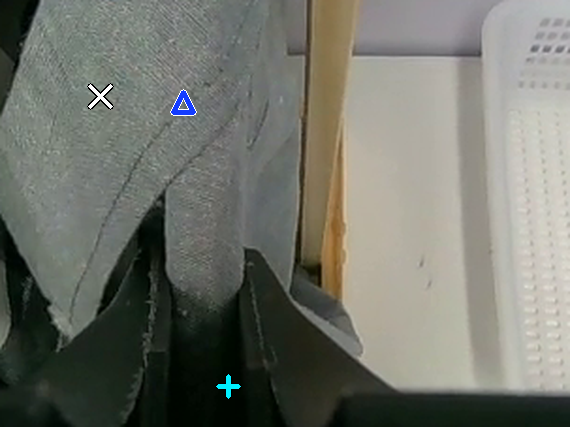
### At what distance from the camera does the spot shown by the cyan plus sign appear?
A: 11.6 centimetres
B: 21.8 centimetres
A

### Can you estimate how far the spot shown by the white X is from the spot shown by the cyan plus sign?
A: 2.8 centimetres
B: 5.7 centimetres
B

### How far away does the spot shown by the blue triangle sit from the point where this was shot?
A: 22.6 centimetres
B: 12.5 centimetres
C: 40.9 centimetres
B

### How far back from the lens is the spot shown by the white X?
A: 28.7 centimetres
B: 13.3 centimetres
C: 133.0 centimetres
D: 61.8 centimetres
B

